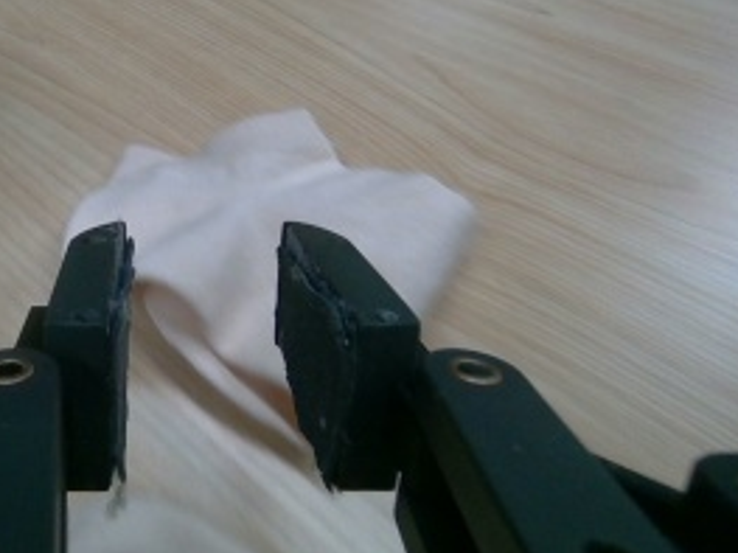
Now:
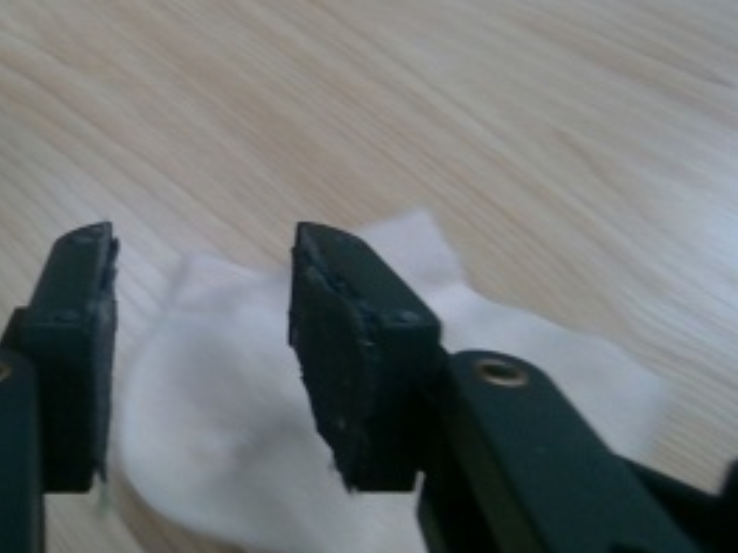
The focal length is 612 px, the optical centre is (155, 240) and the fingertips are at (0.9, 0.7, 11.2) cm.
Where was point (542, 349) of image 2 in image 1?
[377, 183]
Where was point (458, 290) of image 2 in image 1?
[331, 165]
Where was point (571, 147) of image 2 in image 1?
[424, 65]
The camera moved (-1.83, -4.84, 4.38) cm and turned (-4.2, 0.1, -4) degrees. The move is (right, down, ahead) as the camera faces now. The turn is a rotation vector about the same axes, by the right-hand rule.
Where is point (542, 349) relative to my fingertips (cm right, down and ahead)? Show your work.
Same point in image 1: (377, 183)
Lens distortion: small
With the camera's turn undone = (377, 183) rotated by (4.2, -0.1, 4) degrees = (383, 153)
Parallax in y = 153 - 349 = -196 px
Pixels from centre = 153 - 240 = -87 px
Depth = (focal length * move down - pixels from centre * move ahead) / parallax = (612 * (-4.84) - (-87) * 4.38) / (-196) = (-2962.08 - (-381.06)) / (-196) = -2581.02 / (-196) = 13.2 cm
Right of the camera = (x - centre x) * depth / focal length = (542 - 155) * 13.2 / 612 = 8.3 cm
Down from the camera = (y - centre y) * depth / focal length = (349 - 240) * 13.2 / 612 = 2.4 cm
From the fingertips = (right, down, depth) - fingertips = (8.3, 2.4, 13.2) - (0.9, 0.7, 11.2) = (7.4, 1.7, 2.0) cm
Would the fingertips close on that exact spot? no
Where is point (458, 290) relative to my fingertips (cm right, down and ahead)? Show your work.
Same point in image 1: (331, 165)
Lens distortion: small
With the camera's turn undone = (331, 165) rotated by (4.2, -0.1, 4) degrees = (338, 132)
Parallax in y = 132 - 290 = -158 px
Pixels from centre = 132 - 240 = -108 px
Depth = (focal length * move down - pixels from centre * move ahead) / parallax = (612 * (-4.84) - (-108) * 4.38) / (-158) = (-2962.08 - (-473.04)) / (-158) = -2489.04 / (-158) = 15.8 cm
Right of the camera = (x - centre x) * depth / focal length = (458 - 155) * 15.8 / 612 = 7.8 cm
Down from the camera = (y - centre y) * depth / focal length = (290 - 240) * 15.8 / 612 = 1.3 cm
From the fingertips = (right, down, depth) - fingertips = (7.8, 1.3, 15.8) - (0.9, 0.7, 11.2) = (6.9, 0.6, 4.6) cm
Would the fingertips close on that exact spot? no
